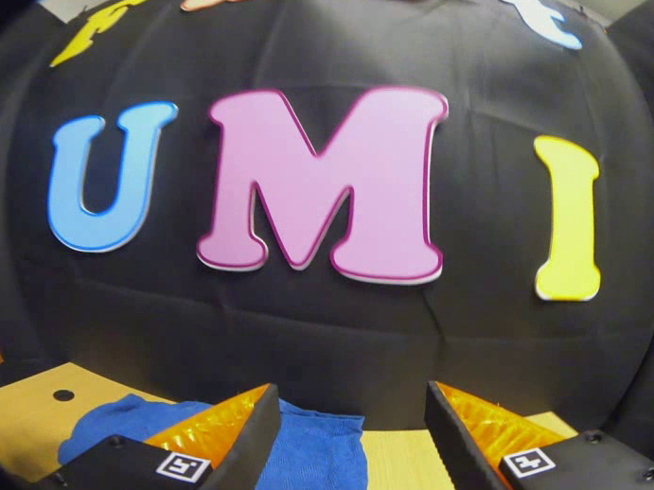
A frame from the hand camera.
[request] How far away from the viewer does the surface at (355,472) sit?
A) 0.302 meters
B) 0.471 meters
C) 0.736 meters
[reply] A
[request] The surface at (350,356) is how far from the camera?
A) 0.271 meters
B) 0.410 meters
[reply] B
[request] Can you measure the surface at (288,436) to the surface at (230,229)?
A) 0.373 meters
B) 0.669 meters
[reply] A
[request] how far apart the surface at (350,356) and the surface at (397,370)
A) 0.118 meters
B) 0.076 meters
[reply] B
[request] i need the depth for the surface at (274,317)
A) 1.210 meters
B) 0.711 meters
C) 0.418 meters
D) 2.058 meters
[reply] C
[request] Between the surface at (103,292) and the surface at (274,317), what's the distance?
A) 0.340 meters
B) 0.555 meters
[reply] A
